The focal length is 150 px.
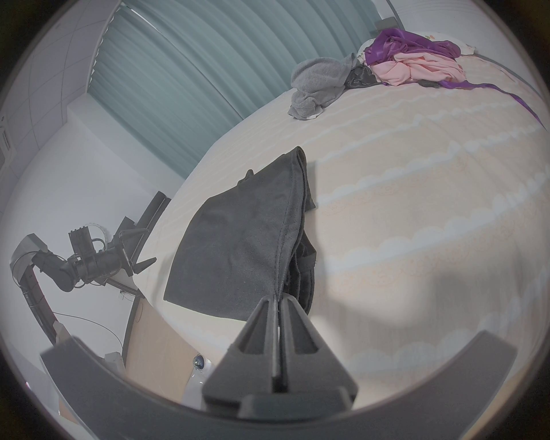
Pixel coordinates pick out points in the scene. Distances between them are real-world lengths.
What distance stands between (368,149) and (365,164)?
30 mm

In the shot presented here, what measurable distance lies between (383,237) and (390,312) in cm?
5.7

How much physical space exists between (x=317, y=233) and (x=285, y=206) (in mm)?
47

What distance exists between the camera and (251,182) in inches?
9.11

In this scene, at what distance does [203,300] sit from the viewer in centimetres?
16.7

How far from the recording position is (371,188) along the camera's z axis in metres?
0.132

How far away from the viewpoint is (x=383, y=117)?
0.565ft

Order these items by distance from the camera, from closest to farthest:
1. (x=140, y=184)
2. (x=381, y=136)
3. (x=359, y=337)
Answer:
(x=359, y=337), (x=381, y=136), (x=140, y=184)

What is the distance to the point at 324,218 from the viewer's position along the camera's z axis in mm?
148

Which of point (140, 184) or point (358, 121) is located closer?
point (358, 121)

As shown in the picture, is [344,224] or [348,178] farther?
[348,178]

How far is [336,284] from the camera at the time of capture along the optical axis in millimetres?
106

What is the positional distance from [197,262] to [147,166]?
267.0 centimetres

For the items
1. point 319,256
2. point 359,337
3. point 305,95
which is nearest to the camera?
point 359,337

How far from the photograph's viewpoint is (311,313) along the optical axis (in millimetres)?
103

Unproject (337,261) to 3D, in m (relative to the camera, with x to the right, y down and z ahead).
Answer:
(0.053, 0.034, 0.116)

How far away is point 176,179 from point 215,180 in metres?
2.411

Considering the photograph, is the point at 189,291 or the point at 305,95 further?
the point at 305,95

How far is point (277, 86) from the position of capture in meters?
1.111

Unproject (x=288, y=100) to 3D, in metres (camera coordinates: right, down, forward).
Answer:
(0.069, -0.587, 0.609)

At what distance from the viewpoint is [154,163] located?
6.320 feet

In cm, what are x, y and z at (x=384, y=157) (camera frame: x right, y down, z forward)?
(12.6, -7.2, 13.9)

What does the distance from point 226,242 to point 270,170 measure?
12.0 centimetres
